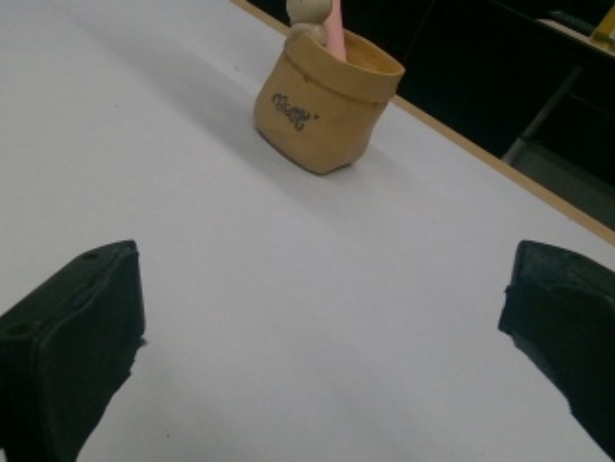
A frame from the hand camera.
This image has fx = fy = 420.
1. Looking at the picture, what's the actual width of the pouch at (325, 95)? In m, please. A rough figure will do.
0.07m wide.
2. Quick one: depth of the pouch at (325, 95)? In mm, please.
Close to 255mm.
